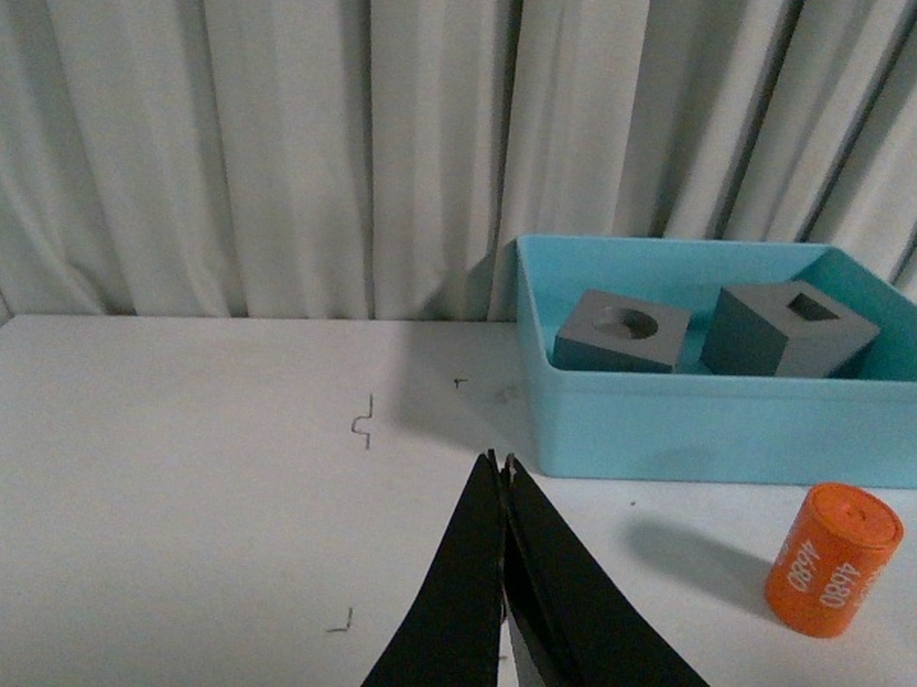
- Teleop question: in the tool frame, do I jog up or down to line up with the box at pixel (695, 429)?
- down
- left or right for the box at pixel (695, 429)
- right
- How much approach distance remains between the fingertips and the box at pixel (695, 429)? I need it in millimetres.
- approx. 258 mm
